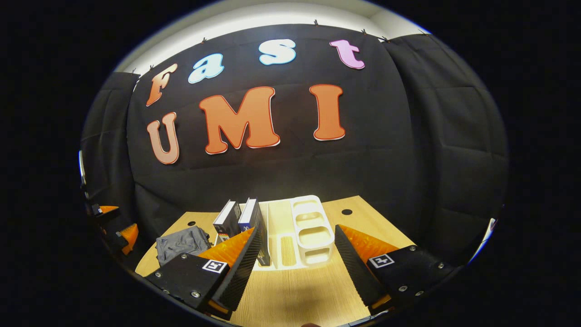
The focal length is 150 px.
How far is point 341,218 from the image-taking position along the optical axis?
24.31 inches

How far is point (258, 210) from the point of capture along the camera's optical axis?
0.449 meters

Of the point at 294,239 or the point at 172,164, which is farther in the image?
the point at 172,164

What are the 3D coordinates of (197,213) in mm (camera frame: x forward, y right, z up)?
(794, -642, -357)

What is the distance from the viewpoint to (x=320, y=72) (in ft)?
1.956

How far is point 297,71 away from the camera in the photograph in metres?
0.589

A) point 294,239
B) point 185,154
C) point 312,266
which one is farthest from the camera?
point 185,154

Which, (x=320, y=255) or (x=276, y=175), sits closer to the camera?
(x=320, y=255)

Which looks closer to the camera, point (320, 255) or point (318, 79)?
point (320, 255)

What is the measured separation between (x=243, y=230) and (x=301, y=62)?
33.80 inches

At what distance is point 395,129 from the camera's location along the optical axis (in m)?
0.679

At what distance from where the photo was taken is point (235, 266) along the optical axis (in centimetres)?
7.1

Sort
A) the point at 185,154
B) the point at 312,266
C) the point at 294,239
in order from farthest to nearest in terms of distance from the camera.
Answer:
the point at 185,154 → the point at 294,239 → the point at 312,266

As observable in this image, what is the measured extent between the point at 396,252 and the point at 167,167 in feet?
3.314

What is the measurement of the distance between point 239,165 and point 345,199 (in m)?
0.607

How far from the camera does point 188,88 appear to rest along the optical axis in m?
0.540

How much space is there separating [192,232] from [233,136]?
1.954 ft

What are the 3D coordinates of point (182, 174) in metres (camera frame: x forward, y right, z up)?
(0.672, -0.635, -0.050)

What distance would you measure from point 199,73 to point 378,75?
3.474 feet

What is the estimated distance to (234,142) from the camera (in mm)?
640

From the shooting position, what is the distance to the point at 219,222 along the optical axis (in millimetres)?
324

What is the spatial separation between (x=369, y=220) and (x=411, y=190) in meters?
0.606

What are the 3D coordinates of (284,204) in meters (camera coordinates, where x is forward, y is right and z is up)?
(0.534, -0.027, -0.161)
